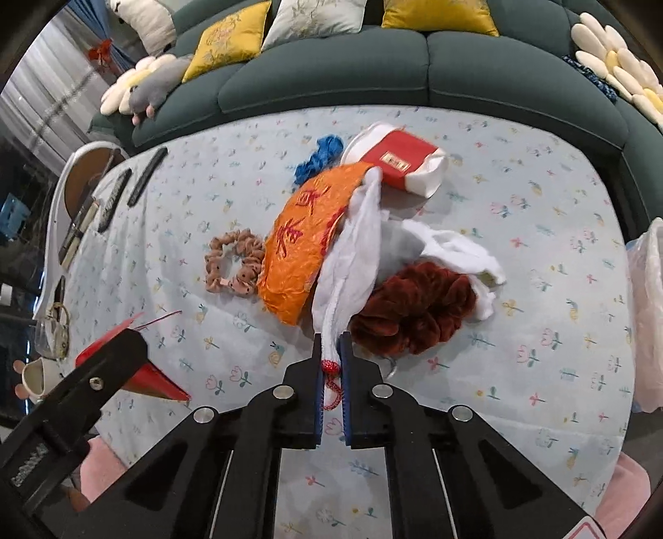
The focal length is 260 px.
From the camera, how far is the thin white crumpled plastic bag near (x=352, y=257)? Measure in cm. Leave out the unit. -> 14
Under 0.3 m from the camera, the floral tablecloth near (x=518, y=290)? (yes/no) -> yes
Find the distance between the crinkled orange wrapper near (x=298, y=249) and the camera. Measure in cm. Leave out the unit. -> 19
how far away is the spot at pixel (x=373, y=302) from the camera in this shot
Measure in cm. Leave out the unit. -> 15
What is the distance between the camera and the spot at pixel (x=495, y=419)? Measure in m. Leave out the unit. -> 0.15
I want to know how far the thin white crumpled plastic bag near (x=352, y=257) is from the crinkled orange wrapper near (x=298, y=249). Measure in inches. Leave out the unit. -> 2
